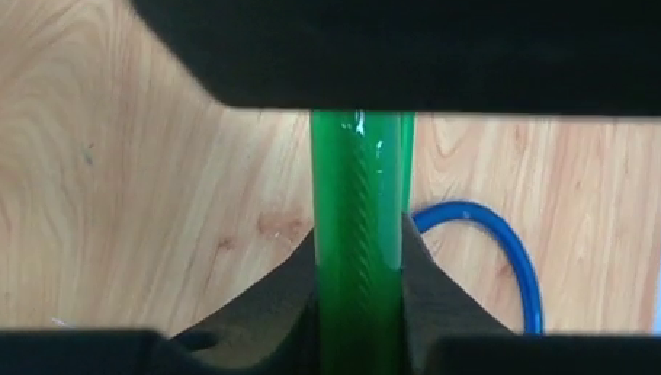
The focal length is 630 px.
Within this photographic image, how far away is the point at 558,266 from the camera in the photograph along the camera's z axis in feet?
1.483

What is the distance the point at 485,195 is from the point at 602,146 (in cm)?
16.6

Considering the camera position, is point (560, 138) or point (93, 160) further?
point (560, 138)

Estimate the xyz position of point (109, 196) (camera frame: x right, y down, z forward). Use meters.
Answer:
(-0.084, 0.003, 0.249)

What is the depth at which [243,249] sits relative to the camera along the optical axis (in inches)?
11.26

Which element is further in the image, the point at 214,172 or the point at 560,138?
the point at 560,138

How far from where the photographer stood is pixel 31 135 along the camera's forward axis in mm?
232

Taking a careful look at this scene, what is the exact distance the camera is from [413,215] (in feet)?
1.140

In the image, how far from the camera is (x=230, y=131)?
282 millimetres

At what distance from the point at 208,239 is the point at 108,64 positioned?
3.22 inches

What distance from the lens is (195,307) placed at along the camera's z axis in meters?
0.271

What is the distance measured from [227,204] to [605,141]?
0.356 m

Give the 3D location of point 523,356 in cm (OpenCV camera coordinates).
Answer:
(1.0, 0.9, 3.3)

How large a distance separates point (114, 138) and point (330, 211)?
186 millimetres

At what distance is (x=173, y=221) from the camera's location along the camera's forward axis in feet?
0.870

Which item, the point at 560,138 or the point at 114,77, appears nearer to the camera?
the point at 114,77

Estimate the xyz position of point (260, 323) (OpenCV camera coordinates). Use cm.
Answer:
(-0.9, 1.7, 8.3)

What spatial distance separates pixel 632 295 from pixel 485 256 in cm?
21.4

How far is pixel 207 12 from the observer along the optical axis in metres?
0.038

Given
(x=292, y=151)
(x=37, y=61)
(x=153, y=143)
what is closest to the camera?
(x=37, y=61)

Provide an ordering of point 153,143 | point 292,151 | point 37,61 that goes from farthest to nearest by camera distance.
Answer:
point 292,151 → point 153,143 → point 37,61

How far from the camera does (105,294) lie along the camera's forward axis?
248 mm

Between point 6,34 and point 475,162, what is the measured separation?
266 millimetres
